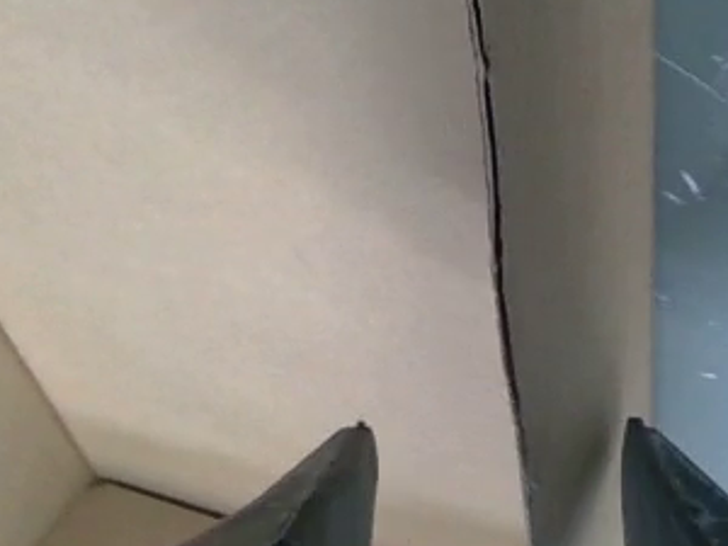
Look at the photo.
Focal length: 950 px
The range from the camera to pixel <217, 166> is 19cm.
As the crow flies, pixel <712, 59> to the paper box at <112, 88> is 11cm.
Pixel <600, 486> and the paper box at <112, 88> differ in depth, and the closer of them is pixel <600, 486>.
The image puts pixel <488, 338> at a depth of 19cm.
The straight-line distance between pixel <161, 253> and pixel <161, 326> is 3cm.
